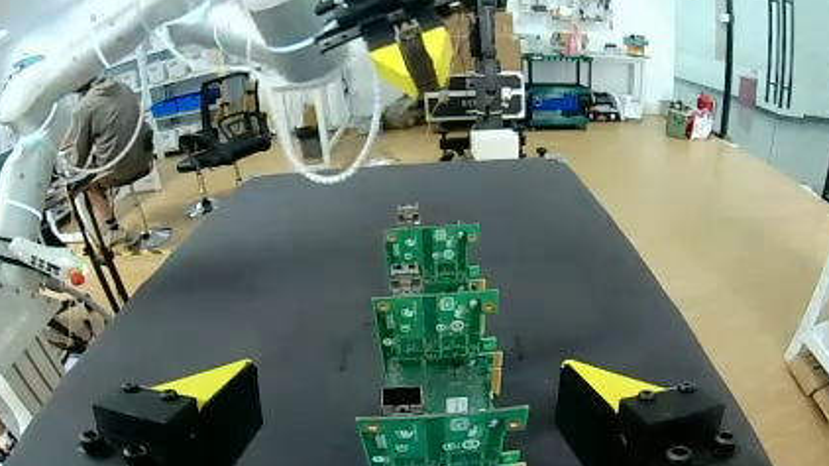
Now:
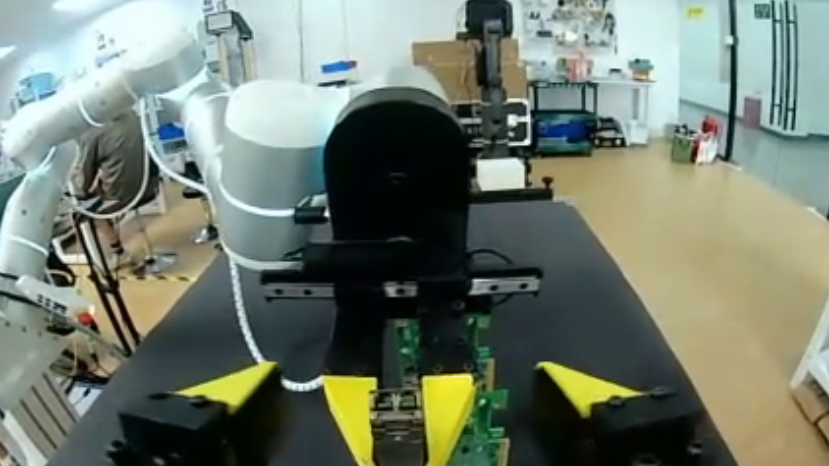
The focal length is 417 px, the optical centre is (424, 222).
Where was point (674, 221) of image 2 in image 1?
[669, 194]
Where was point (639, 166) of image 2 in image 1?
[633, 140]
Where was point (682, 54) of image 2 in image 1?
[678, 30]
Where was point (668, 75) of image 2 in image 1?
[664, 51]
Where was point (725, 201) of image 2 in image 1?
[720, 177]
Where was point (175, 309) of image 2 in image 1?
[167, 264]
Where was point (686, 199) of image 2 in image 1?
[681, 174]
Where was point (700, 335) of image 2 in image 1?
[694, 305]
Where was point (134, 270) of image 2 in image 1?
[129, 245]
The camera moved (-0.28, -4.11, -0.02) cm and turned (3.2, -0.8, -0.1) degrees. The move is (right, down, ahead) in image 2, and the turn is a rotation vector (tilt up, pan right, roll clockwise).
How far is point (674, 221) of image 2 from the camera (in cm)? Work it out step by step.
Same point in image 1: (669, 194)
Lens distortion: too large to triangulate
Depth ≈ 235.3 cm
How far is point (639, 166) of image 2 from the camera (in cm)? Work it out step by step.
Same point in image 1: (633, 140)
Lens distortion: too large to triangulate
Depth ≈ 340.9 cm
